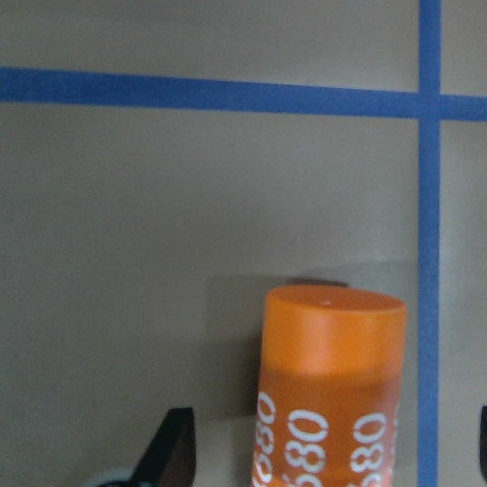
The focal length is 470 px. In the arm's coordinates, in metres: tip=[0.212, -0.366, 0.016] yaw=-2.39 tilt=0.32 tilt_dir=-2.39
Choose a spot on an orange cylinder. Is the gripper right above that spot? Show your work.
Orange cylinder: pixel (333, 366)
Where the gripper would land: (340, 413)
Offset right in the picture: about -0.009 m
Offset up in the picture: about 0.024 m
Picture right, in the arm's axes = (cos(yaw), sin(yaw)) = (cos(-2.39), sin(-2.39)) = (-0.731, -0.683)
Picture up, in the arm's axes = (-sin(yaw), cos(yaw)) = (0.683, -0.731)
Move = offset right * picture right + offset up * picture up = -0.009 * (-0.731, -0.683) + 0.024 * (0.683, -0.731) = (0.023, -0.011) m
Target = tip + move = (0.212, -0.366) + (0.023, -0.011) = (0.235, -0.377) m
Distance to move = sqrt(0.023^2 + (-0.011)^2) = 0.025 m
Lined up (within 0.02 m)? 0.025 >= 0.02, so no
